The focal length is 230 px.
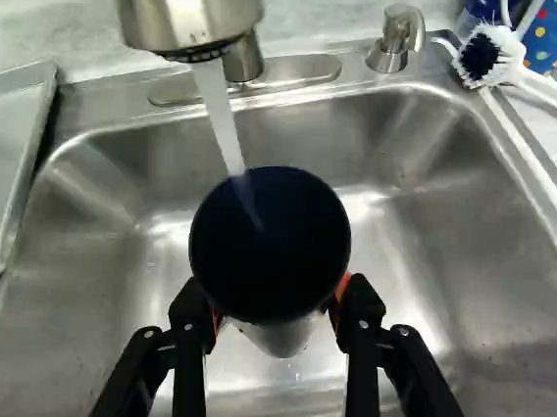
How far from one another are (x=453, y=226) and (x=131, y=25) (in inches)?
15.81

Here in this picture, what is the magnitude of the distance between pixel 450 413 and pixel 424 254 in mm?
357

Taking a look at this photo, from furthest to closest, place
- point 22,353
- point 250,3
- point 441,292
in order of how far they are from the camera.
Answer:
1. point 441,292
2. point 22,353
3. point 250,3

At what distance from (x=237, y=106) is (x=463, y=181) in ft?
1.02

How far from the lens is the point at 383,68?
32.2cm

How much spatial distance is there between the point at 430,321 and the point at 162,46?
451 mm

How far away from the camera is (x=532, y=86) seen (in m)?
0.27

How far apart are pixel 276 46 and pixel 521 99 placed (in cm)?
32.8

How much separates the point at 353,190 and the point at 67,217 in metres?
0.45

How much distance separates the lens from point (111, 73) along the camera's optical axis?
1.142 ft

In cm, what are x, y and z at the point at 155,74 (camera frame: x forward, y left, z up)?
(34.1, 17.7, 19.2)

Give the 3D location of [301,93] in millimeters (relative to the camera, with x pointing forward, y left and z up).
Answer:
(313, -30, 149)

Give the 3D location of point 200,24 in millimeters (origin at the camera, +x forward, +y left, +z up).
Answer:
(73, 24, 56)

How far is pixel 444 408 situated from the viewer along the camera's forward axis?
81mm

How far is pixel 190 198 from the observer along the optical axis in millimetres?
421

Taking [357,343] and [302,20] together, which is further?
[302,20]

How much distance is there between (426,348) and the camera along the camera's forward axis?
0.11m

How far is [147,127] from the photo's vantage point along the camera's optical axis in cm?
30.5

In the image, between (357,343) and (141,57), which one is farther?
(141,57)

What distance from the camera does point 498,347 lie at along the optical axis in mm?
270

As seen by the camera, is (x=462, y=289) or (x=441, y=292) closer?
(x=462, y=289)

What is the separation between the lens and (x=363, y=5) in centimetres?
34.3

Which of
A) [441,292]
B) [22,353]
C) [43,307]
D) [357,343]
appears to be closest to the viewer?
[357,343]
